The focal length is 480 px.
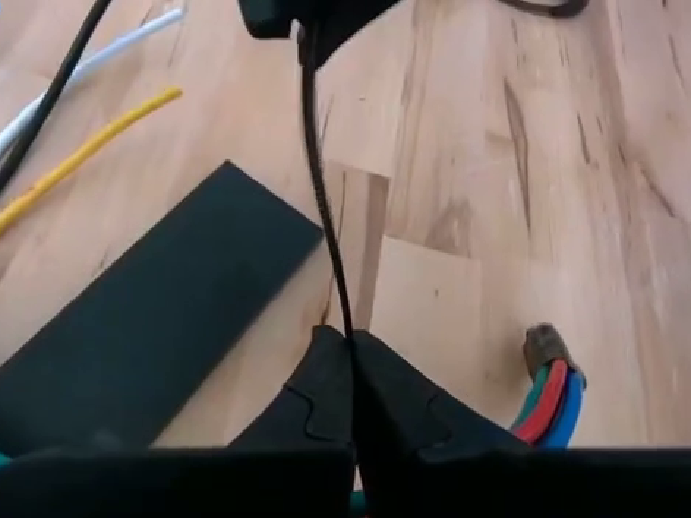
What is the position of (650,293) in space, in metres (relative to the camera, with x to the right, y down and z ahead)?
(0.141, 0.016, 0.230)

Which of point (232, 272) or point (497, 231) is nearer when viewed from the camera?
point (232, 272)

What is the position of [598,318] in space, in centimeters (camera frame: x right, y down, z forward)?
(11.0, 2.6, 21.6)

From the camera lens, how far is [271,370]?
0.167m

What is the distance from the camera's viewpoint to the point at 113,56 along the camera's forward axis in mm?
207

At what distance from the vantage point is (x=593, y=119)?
0.274m

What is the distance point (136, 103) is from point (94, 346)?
108 mm

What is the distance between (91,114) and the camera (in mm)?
191

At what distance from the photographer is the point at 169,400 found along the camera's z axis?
15.1 cm

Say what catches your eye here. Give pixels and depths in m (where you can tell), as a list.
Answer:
- thin black zip tie strand (321,188)
- flat black rectangular strip (131,348): 0.155 m

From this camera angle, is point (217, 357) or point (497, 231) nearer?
point (217, 357)

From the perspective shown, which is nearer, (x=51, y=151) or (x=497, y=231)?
(x=51, y=151)

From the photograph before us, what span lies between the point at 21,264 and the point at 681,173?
32.3cm

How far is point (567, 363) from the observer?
159mm

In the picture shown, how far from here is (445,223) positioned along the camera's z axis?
8.50 inches

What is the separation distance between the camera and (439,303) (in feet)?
0.648

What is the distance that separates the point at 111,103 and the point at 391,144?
0.414 ft

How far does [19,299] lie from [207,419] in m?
0.077
